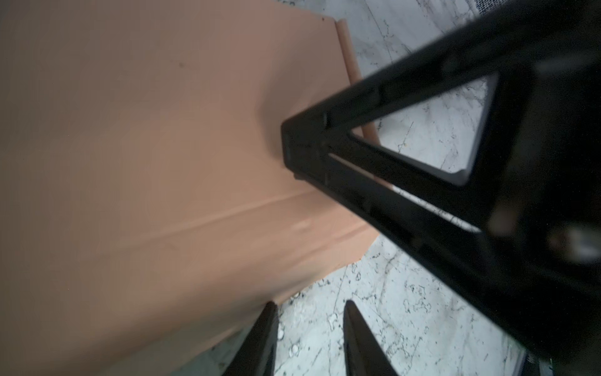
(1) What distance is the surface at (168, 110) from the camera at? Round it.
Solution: 0.06 meters
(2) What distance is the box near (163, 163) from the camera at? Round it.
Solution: 0.06 meters
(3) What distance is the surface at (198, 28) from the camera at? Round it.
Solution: 0.07 meters
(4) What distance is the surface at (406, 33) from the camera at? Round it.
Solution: 0.22 meters
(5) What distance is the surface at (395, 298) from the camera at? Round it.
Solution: 0.16 meters
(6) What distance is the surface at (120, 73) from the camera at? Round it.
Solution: 0.06 meters
